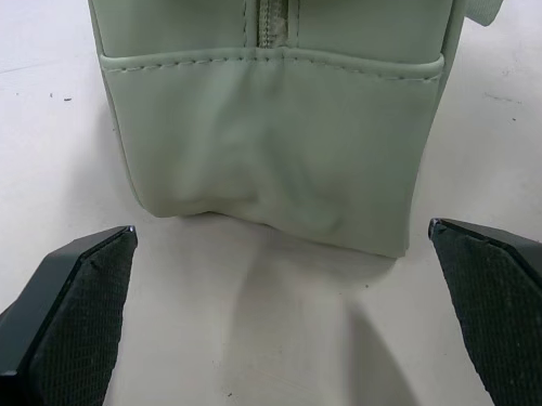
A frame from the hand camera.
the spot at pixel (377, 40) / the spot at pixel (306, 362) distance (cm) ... 8
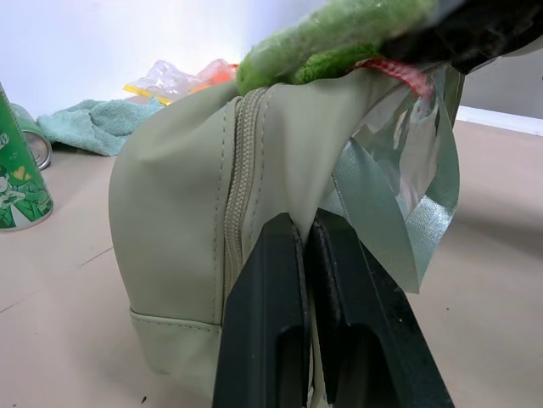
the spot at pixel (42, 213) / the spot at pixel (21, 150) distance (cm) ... 6
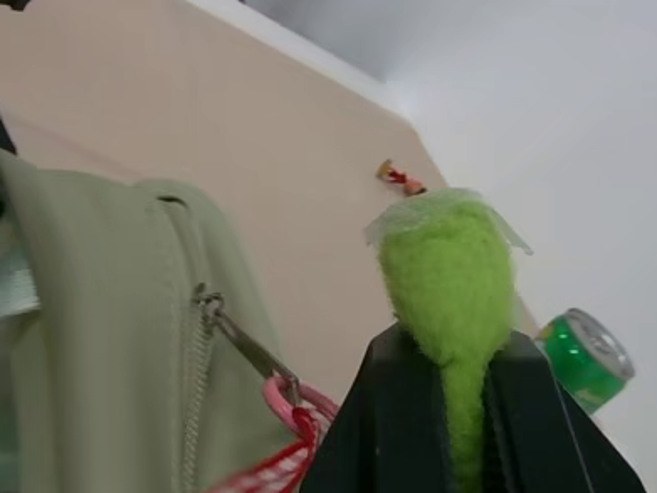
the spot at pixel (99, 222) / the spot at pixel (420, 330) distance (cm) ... 11
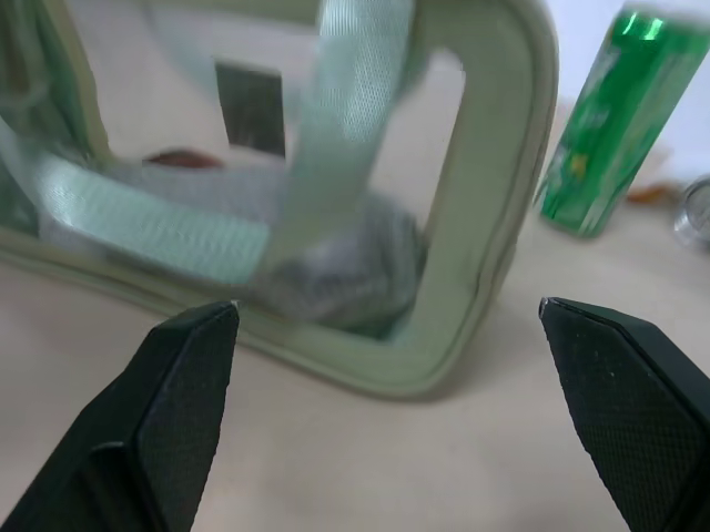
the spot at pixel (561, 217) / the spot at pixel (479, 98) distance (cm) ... 22
